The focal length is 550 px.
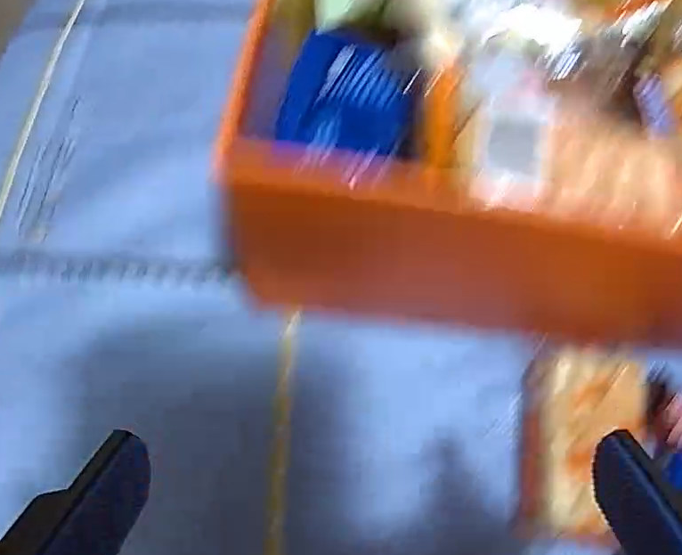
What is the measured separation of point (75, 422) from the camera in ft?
0.703

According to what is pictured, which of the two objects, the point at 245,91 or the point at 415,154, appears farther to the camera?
the point at 415,154

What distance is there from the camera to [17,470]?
20.3 centimetres

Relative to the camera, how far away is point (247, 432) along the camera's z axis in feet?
0.720

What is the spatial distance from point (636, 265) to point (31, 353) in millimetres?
246

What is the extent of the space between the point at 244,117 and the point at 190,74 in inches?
6.24

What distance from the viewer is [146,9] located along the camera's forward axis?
0.298 metres

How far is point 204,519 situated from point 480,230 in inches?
6.28

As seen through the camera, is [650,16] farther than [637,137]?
Yes

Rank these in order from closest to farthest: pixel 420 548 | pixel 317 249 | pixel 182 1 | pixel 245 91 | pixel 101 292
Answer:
pixel 245 91 → pixel 317 249 → pixel 420 548 → pixel 101 292 → pixel 182 1

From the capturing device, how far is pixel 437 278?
0.176 m

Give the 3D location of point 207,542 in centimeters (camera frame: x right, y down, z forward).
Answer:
(-5.6, 10.8, 20.2)

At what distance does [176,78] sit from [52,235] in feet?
0.357

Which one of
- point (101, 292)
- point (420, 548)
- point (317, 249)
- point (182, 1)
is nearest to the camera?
point (317, 249)

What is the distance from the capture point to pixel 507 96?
0.167m

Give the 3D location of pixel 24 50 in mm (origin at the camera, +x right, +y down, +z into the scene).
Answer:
(-203, -144, 284)

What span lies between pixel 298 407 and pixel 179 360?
0.055 m

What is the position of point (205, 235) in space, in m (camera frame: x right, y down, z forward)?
(-0.063, -0.019, 0.249)

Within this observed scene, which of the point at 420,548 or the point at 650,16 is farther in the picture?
the point at 650,16

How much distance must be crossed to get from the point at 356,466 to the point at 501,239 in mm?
122

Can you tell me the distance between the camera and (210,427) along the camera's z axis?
0.219 m

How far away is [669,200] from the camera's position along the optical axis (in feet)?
0.507

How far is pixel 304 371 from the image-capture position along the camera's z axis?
0.230 meters
